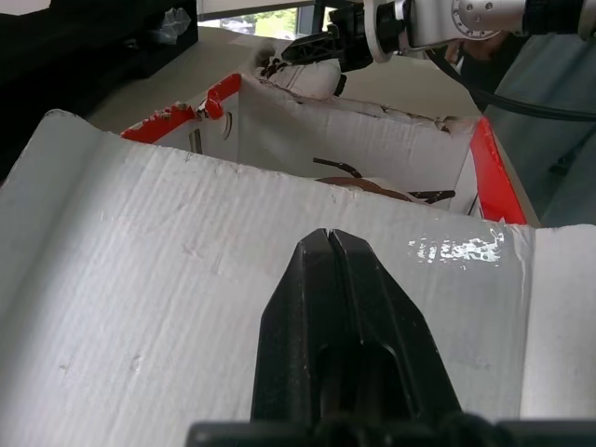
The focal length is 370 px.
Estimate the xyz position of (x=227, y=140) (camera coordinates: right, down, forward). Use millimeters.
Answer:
(-51, -64, 271)

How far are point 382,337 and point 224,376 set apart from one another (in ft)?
0.267

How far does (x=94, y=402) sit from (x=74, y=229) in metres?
0.066

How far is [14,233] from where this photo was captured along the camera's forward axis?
134mm

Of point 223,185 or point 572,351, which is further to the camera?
point 223,185

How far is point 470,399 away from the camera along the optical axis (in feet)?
0.381

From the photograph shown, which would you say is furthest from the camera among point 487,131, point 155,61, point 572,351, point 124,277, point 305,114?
point 155,61

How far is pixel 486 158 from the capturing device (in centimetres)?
21.4

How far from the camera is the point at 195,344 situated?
0.419ft

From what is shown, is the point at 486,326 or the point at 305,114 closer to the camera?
the point at 486,326

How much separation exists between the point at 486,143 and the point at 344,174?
105 mm

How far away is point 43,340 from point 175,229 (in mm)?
60

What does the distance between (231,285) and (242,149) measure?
0.175 m

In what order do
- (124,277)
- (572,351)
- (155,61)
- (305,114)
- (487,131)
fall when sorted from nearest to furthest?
(572,351) → (124,277) → (487,131) → (305,114) → (155,61)

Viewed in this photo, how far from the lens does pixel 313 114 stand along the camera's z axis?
0.285 metres

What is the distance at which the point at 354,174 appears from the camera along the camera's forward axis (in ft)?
0.957

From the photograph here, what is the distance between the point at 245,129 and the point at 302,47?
101mm

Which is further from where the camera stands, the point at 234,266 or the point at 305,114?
the point at 305,114

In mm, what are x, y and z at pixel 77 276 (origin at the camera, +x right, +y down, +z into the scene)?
(-83, 19, 138)

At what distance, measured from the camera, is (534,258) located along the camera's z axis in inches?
5.18

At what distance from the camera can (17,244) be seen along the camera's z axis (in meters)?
0.135

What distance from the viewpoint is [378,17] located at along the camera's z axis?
30.1cm

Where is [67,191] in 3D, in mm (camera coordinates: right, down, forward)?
(-94, -14, 149)
